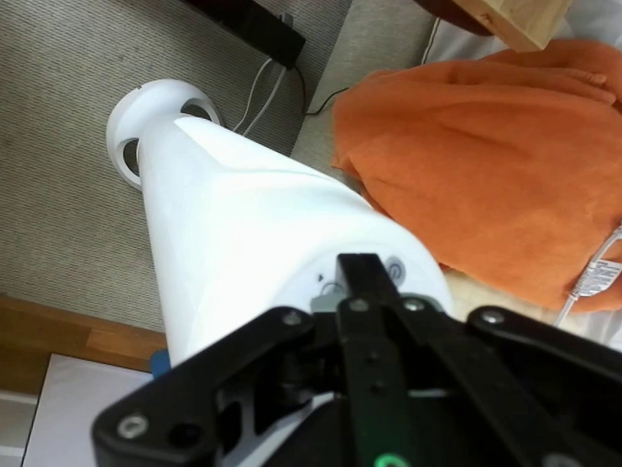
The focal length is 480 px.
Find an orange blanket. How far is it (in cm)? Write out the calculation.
Location: (508, 148)
Endpoints: (437, 63), (605, 239)
Apparent size = sqrt((605 - 437)^2 + (239 - 63)^2) = 243 px
True size: about 27.3 cm
Distance from the camera = focal length * true size / apparent size = 480 * 27.3 / 243 = 53.9 cm
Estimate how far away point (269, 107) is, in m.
1.080
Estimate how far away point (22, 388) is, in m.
1.116
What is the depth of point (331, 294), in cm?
16.8
